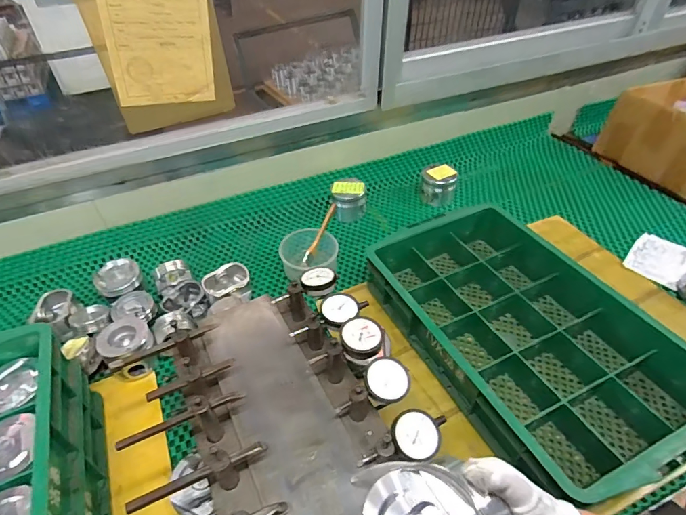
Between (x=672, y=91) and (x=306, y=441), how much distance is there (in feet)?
5.01

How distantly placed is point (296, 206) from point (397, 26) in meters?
0.47

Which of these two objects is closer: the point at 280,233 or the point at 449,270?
the point at 449,270

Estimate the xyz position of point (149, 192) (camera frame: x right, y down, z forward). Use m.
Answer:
(-0.451, -0.150, 0.904)

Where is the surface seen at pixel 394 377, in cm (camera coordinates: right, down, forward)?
(6.0, 14.6, 50.0)

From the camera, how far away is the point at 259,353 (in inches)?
22.63

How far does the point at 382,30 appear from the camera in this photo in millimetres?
882

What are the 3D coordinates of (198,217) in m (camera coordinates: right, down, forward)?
(-0.355, -0.098, 0.964)

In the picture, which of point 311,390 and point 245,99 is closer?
point 311,390

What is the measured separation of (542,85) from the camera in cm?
123.6

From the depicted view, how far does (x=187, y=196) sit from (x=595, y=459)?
91.1 cm

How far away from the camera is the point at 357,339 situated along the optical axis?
1.693 feet

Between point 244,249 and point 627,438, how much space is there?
2.581 feet

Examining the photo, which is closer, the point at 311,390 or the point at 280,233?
the point at 311,390

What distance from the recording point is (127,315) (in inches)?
29.49

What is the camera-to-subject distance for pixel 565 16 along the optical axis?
1474 mm

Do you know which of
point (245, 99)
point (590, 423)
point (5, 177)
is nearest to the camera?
point (590, 423)

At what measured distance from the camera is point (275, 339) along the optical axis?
1.955ft

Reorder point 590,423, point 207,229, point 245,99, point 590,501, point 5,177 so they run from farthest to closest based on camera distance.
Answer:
point 245,99, point 207,229, point 5,177, point 590,423, point 590,501

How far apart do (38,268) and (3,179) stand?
0.23m

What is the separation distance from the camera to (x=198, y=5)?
722 mm

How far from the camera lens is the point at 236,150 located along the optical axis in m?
1.01

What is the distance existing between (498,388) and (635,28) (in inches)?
50.11
